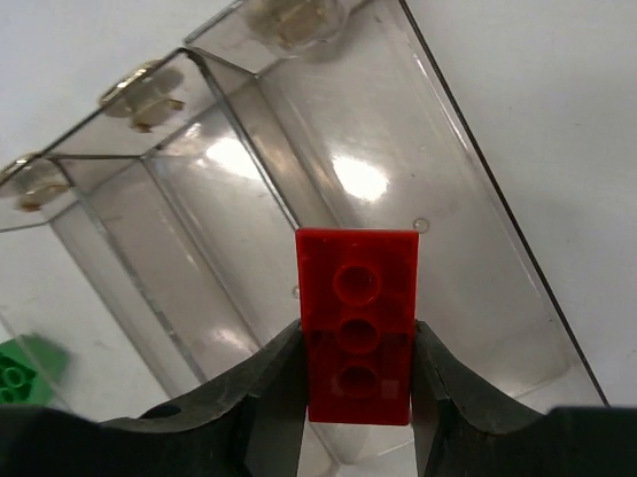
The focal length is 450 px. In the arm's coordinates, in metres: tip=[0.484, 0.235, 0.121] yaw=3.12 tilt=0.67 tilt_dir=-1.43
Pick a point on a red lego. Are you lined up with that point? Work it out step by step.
Red lego: at (356, 326)
Spot straight below the gripper: (359, 329)
Gap right in the image ≈ 0.002 m
Gap up in the image ≈ 0.007 m
Image right, in the arm's axes = (cos(yaw), sin(yaw)) = (cos(3.12), sin(3.12)) = (-1.000, 0.022)
Image up, in the arm's axes = (-sin(yaw), cos(yaw)) = (-0.022, -1.000)
Move = gap right × image right + gap up × image up = 0.002 × (-1.000, 0.022) + 0.007 × (-0.022, -1.000) = (-0.002, -0.007) m
Target = tip + move = (0.484, 0.235) + (-0.002, -0.007) = (0.482, 0.228) m
Distance to move = √((-0.002)² + (-0.007)²) = 0.007 m
Lined up (within 0.02 m)? 0.007 < 0.02, so yes
